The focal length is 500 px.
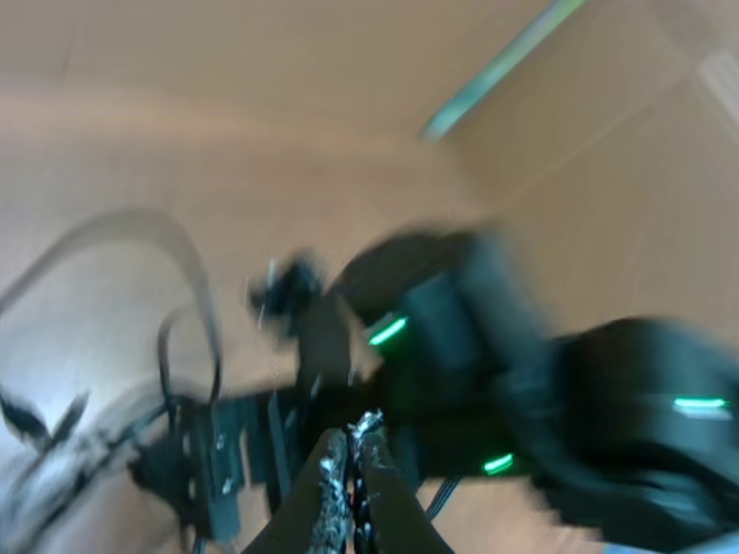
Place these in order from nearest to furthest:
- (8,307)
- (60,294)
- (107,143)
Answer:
(8,307) < (60,294) < (107,143)

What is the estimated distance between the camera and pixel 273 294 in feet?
0.933

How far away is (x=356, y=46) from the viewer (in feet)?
2.450

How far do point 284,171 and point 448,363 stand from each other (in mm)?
589

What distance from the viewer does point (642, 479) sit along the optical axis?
0.584 ft

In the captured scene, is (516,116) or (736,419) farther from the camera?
(516,116)

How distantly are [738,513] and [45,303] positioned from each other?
512mm

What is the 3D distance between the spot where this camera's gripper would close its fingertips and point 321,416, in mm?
166

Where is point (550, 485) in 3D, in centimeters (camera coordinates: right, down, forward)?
(7.0, 8.1, 19.5)

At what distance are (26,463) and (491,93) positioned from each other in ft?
3.182

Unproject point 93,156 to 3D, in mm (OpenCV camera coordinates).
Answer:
(-314, -137, 557)

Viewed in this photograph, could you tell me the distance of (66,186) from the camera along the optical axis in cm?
52.0

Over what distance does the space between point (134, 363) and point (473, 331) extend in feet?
1.278

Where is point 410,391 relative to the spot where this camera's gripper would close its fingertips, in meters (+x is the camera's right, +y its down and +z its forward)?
(0.020, 0.015, 0.117)

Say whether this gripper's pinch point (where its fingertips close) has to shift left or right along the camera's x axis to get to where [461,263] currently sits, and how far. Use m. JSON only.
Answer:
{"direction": "right", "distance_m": 0.037}

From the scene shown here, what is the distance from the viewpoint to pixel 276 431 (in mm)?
244

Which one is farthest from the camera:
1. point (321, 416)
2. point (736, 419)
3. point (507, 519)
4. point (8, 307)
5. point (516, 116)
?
point (516, 116)

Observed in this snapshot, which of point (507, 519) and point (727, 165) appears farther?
point (727, 165)

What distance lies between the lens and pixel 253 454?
0.806 ft

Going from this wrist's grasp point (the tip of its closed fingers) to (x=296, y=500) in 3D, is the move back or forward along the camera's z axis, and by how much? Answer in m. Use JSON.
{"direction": "back", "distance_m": 0.030}

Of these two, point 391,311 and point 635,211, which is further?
point 635,211

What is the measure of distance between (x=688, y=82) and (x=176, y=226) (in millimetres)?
792

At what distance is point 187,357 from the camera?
20.05 inches

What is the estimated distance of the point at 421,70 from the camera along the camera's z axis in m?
0.869

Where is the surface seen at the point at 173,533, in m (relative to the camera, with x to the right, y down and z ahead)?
(-0.170, 0.222, 0.425)

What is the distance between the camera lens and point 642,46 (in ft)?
2.702

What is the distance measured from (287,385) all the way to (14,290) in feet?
1.096
